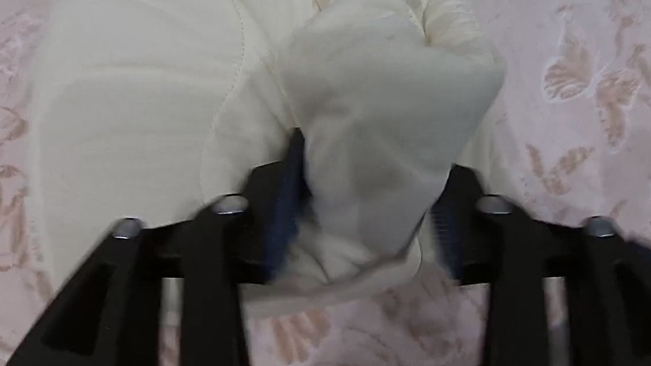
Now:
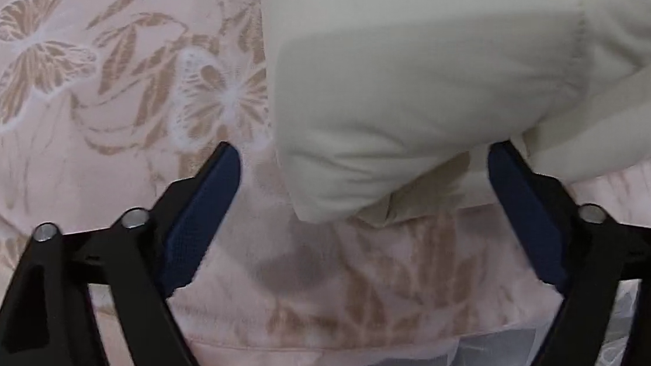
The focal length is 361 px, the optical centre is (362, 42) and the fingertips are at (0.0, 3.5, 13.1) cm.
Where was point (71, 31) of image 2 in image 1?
out of view
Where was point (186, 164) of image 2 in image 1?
[40, 279]
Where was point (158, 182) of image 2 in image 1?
[30, 290]
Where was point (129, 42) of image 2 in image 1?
out of view
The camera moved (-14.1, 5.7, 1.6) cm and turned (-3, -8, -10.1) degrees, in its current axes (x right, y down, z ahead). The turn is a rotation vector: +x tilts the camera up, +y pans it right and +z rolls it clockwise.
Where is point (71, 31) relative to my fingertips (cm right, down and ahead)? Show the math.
Match in image 1: out of view, so can't triangulate
Depth by eye ≈ 17.6 cm
Right of the camera ≈ -18.7 cm
Down from the camera ≈ -0.7 cm
Offset = (right, down, depth) - fingertips = (-18.7, -0.7, 17.6) - (0.0, 3.5, 13.1) = (-18.7, -4.2, 4.5) cm
Would closing now pinch that exact spot? no
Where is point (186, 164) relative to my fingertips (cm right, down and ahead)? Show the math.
Match in image 1: (40, 279)
Lens distortion: too large to triangulate
Depth by eye ≈ 15.0 cm
Right of the camera ≈ -8.3 cm
Down from the camera ≈ 5.8 cm
Offset = (right, down, depth) - fingertips = (-8.3, 5.8, 15.0) - (0.0, 3.5, 13.1) = (-8.3, 2.3, 1.9) cm
Would closing now pinch that exact spot? no
